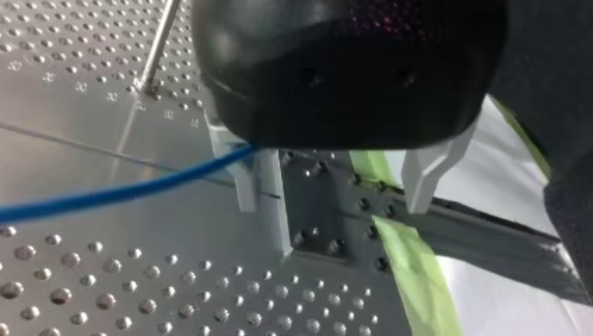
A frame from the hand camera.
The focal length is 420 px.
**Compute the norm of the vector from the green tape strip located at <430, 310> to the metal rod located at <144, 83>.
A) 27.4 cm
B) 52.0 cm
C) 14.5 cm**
A

